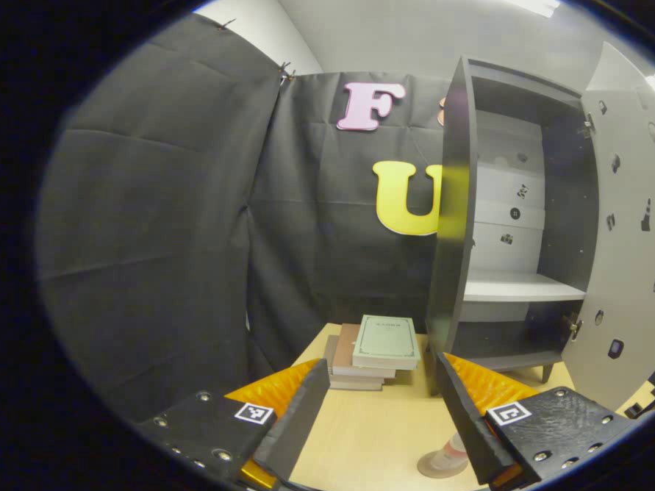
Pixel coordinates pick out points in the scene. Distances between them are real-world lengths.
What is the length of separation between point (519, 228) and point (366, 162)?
0.644m

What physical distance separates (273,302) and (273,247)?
0.259 m

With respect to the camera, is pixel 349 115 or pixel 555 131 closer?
pixel 555 131

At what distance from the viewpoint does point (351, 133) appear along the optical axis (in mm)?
899

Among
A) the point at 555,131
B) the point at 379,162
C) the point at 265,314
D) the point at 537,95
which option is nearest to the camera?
the point at 537,95

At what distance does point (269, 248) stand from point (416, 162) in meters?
0.715

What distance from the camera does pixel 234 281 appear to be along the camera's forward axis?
0.856m

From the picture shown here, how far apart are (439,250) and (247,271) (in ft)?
2.391

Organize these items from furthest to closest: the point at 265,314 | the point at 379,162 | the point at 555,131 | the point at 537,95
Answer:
the point at 265,314 → the point at 379,162 → the point at 555,131 → the point at 537,95

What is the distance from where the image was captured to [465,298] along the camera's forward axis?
15.29 inches

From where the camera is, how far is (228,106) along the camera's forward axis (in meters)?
0.743

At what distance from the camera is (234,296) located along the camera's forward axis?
85.0cm

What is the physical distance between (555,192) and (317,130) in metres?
0.978

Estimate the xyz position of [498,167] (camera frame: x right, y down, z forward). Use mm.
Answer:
(534, -296, 570)

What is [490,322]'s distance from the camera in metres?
0.597

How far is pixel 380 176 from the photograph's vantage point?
852 mm

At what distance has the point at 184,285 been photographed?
2.182 ft

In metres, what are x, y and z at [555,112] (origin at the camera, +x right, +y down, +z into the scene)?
(0.630, -0.465, 0.323)

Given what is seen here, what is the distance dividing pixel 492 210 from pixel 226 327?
3.440 feet

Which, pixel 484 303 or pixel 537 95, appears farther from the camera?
pixel 484 303

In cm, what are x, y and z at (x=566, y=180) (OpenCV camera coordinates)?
(67.4, -22.5, 38.5)

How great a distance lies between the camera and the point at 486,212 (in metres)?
0.597

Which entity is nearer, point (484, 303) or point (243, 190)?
point (484, 303)
